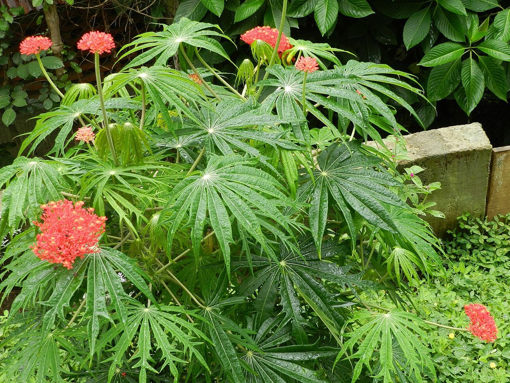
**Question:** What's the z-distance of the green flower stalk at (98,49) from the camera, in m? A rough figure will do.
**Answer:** I'd say 1.23 metres.

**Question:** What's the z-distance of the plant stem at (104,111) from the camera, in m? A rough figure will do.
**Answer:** I'd say 1.25 metres.

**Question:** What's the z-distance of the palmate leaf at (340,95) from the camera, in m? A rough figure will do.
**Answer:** I'd say 1.35 metres.

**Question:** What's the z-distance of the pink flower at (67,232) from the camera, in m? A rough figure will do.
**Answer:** I'd say 1.13 metres.

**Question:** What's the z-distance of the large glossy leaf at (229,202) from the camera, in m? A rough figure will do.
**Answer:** I'd say 1.21 metres.

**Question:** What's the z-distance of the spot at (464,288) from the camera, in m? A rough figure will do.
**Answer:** I'd say 2.41 metres.

